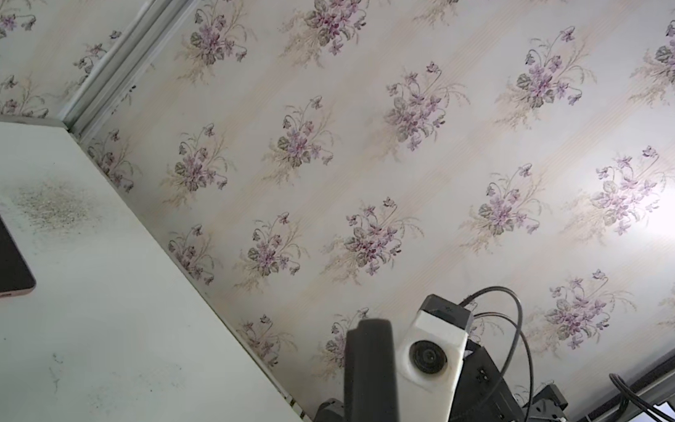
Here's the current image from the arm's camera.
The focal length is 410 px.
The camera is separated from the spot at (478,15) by 0.72 meters.
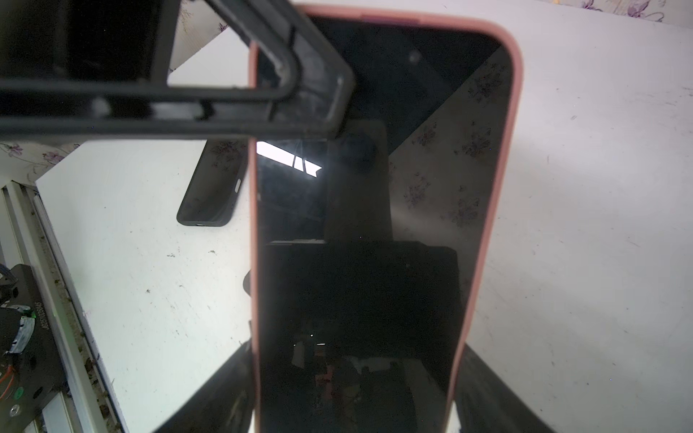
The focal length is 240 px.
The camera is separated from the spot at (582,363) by 0.18 meters.
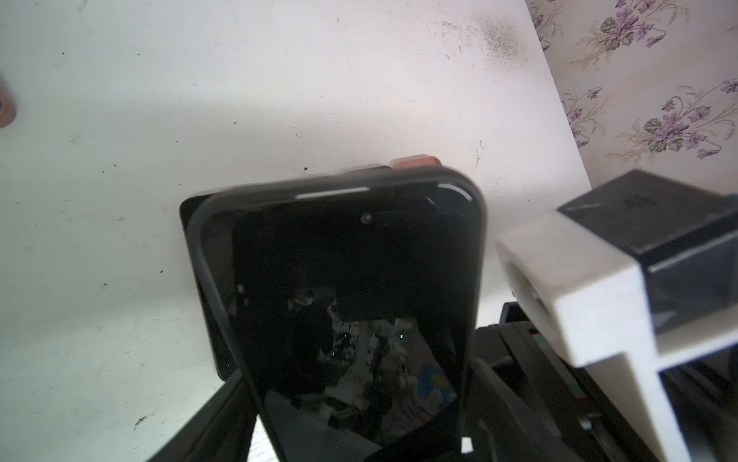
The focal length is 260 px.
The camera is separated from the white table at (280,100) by 0.28 meters.
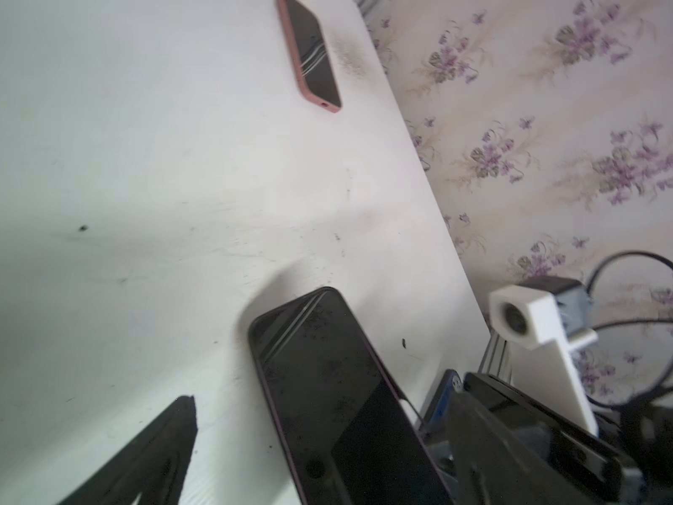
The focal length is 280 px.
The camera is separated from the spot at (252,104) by 0.28 meters.
